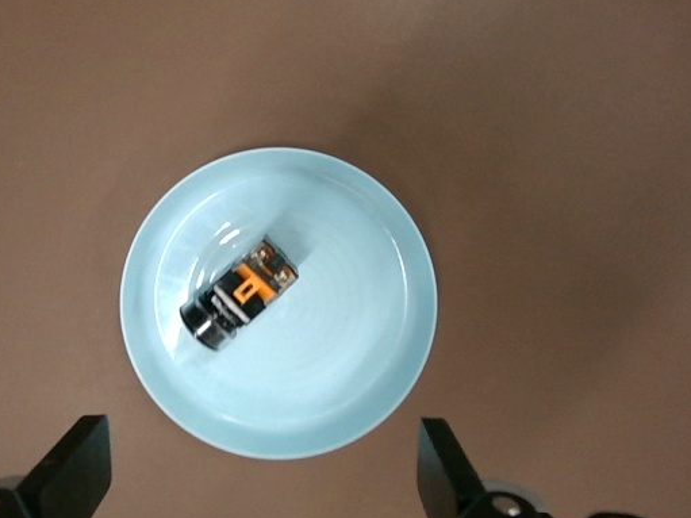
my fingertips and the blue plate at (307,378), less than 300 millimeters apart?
yes

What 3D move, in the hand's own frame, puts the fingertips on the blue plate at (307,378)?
16 millimeters to the right, 33 millimeters down and 160 millimeters forward

